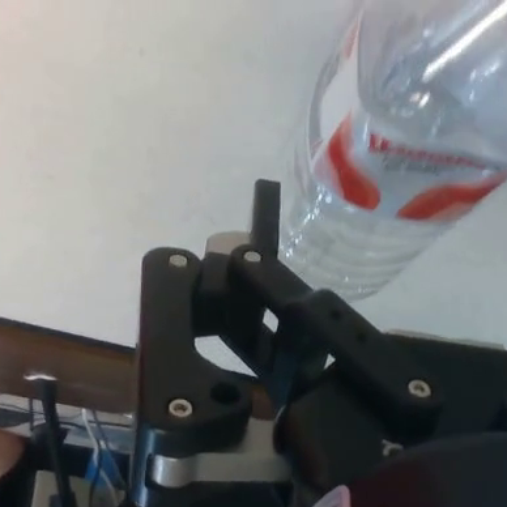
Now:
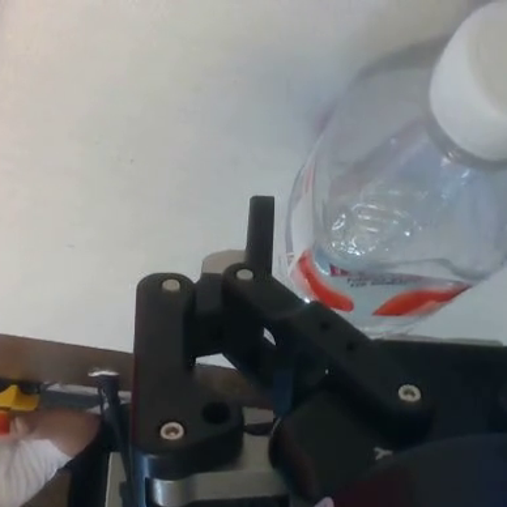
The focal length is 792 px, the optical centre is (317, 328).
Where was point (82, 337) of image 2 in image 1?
[34, 313]
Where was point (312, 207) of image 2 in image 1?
[357, 66]
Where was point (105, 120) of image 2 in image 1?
out of view
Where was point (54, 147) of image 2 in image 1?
[58, 29]
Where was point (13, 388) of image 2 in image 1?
out of view
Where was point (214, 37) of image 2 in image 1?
out of view
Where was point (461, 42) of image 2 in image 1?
out of view
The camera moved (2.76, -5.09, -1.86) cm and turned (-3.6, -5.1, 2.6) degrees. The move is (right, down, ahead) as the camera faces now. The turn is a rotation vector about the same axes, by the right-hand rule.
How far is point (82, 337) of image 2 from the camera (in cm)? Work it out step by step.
Match in image 1: (34, 313)
Lens distortion: small
Corrected for the turn = (34, 313) rotated by (3.6, 5.1, -2.6) degrees = (109, 275)
Parallax in y = 275 - 337 = -62 px
Pixels from centre = 275 - 328 = -53 px
Depth = (focal length * move down - pixels from centre * move ahead) / parallax = (792 * (-5.09) - (-53) * (-1.86)) / (-62) = (-4031.28 - 98.58) / (-62) = -4129.86 / (-62) = 66.6 cm
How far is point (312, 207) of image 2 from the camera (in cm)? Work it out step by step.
Match in image 1: (357, 66)
Lens distortion: small
Corrected for the turn = (357, 66) rotated by (3.6, 5.1, -2.6) degrees = (416, 4)
Parallax in y = 4 - 207 = -203 px
Pixels from centre = 4 - 328 = -324 px
Depth = (focal length * move down - pixels from centre * move ahead) / parallax = (792 * (-5.09) - (-324) * (-1.86)) / (-203) = (-4031.28 - 602.64) / (-203) = -4633.92 / (-203) = 22.8 cm
